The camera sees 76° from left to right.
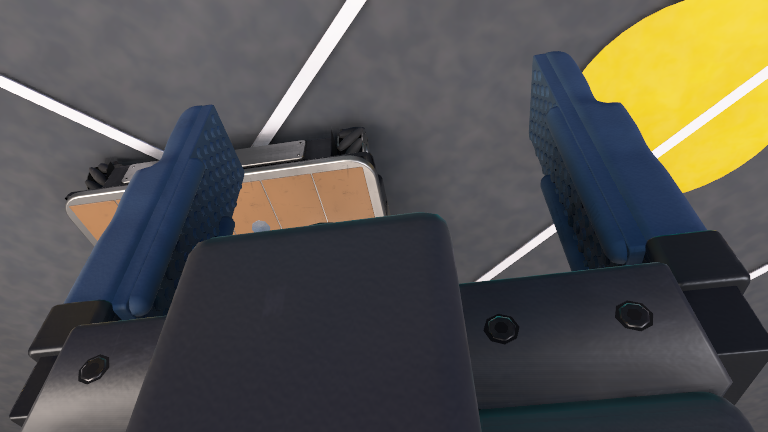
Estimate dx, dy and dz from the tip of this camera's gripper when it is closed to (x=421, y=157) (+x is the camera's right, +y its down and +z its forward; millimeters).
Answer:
(78, -87, 839)

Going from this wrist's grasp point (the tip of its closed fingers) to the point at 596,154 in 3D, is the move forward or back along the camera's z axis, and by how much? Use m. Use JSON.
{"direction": "back", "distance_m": 0.049}

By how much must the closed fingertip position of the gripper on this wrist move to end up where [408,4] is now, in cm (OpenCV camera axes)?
(4.1, -30.4, 62.6)

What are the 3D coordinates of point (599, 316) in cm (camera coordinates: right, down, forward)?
(3.0, 1.4, 6.8)

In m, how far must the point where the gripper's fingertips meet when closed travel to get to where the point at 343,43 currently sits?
0.721

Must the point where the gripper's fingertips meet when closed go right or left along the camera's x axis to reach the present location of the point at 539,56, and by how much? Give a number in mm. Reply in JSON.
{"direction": "right", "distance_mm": 46}

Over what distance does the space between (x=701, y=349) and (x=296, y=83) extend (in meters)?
0.864

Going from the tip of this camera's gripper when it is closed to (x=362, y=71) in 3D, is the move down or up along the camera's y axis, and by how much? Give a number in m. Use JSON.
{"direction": "up", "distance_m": 0.221}

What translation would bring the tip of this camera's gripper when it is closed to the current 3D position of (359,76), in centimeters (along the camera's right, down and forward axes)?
(-4.0, -21.4, 71.3)

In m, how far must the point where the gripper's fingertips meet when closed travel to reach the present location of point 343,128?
0.804

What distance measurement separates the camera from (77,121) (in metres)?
0.916

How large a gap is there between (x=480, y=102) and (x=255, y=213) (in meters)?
0.460

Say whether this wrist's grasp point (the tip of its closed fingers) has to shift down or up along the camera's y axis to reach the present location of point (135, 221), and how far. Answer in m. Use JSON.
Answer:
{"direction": "down", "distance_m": 0.032}

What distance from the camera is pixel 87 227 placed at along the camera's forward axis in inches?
36.42

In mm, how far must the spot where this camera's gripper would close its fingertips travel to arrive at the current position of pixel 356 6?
688

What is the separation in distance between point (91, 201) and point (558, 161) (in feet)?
3.095

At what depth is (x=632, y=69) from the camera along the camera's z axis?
85.5 centimetres

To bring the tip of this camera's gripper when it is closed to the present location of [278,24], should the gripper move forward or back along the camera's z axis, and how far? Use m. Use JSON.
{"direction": "forward", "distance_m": 0.647}

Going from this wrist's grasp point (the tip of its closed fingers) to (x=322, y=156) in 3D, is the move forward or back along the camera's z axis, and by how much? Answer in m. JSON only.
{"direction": "forward", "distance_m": 0.703}

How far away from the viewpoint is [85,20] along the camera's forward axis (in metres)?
0.794
